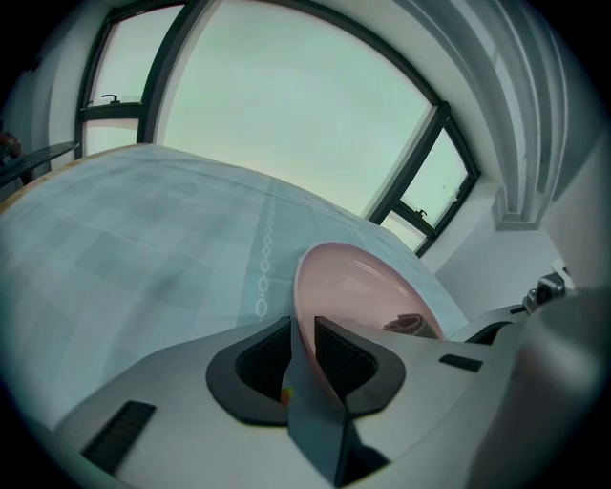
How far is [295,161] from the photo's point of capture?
2.588 ft

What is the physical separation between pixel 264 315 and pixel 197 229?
14.0cm

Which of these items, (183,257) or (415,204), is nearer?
(183,257)

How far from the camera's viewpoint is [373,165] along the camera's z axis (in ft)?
2.811

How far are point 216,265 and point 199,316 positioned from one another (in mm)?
59

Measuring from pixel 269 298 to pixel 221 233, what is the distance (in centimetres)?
11.1

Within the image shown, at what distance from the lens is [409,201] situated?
102.5 centimetres

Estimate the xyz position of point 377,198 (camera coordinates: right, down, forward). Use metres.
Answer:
(0.546, -0.353, 1.004)

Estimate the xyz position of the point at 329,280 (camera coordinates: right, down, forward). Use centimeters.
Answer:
(3.0, 4.4, 17.4)

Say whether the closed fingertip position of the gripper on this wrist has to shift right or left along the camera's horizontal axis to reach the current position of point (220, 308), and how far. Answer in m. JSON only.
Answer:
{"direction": "left", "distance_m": 0.081}

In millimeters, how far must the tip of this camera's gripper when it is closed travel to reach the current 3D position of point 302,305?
32

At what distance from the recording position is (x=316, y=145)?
74.6cm

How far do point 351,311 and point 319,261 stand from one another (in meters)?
0.073

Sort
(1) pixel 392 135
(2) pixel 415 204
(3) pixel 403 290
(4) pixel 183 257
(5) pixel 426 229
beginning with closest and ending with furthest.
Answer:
(4) pixel 183 257
(3) pixel 403 290
(1) pixel 392 135
(2) pixel 415 204
(5) pixel 426 229

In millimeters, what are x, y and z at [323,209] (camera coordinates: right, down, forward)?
(60, -119, 482)

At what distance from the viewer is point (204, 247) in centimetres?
14.7

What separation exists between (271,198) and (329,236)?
0.178 metres

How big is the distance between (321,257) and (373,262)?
0.112 meters

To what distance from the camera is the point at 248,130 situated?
641 millimetres

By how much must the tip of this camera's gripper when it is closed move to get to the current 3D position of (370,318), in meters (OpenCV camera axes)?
(0.074, 0.040, 0.051)

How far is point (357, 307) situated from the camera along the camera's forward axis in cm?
16.6

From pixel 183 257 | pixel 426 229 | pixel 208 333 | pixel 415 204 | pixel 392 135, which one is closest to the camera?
pixel 208 333

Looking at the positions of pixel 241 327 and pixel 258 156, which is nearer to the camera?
pixel 241 327

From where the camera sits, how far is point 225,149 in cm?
67.7

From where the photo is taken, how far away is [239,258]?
0.161 m

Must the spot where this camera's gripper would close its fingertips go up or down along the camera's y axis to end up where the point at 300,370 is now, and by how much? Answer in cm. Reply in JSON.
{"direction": "down", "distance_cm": 5.1}
